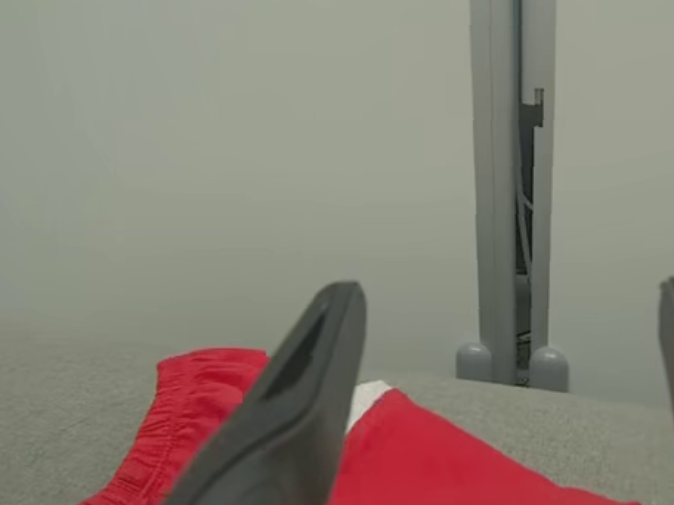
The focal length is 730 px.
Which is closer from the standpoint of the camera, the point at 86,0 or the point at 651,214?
the point at 651,214

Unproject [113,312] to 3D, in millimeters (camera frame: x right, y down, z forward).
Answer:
(-255, 70, 940)

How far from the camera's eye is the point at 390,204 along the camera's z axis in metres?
0.717

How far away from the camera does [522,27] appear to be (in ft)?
2.009

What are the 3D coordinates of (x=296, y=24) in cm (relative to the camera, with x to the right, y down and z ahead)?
(-3.5, -21.2, 69.6)

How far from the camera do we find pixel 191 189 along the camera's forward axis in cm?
82.0

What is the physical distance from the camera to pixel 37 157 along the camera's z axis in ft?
2.967

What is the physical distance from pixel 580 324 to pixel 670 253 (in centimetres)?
11.7

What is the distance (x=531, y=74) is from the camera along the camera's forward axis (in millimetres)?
618

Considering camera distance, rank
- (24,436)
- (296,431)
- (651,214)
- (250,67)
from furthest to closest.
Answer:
(250,67), (651,214), (24,436), (296,431)

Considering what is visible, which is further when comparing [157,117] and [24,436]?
[157,117]

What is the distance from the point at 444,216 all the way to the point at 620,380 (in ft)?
0.772

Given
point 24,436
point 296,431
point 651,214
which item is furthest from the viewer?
point 651,214

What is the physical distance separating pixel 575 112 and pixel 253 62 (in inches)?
12.36

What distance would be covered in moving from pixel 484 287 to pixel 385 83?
21.7 centimetres

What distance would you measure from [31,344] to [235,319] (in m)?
0.314

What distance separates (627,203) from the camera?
2.011 ft

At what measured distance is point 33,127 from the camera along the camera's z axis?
88.9 cm

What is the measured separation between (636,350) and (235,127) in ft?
1.482

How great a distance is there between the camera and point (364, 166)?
716mm

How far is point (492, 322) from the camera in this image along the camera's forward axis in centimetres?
72.1

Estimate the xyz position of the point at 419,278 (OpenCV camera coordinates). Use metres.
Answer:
(0.082, 0.026, 0.733)
